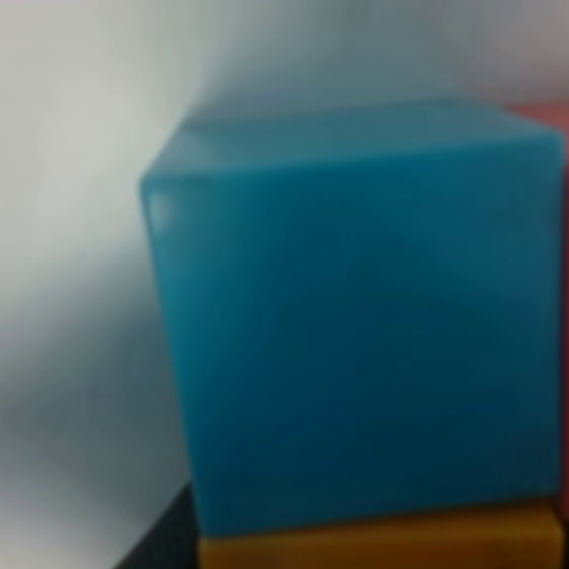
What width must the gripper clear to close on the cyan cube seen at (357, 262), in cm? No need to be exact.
approximately 5 centimeters
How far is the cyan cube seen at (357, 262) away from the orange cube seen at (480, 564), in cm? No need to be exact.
approximately 4 centimeters
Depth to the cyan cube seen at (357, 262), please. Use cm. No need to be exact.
approximately 9 centimeters
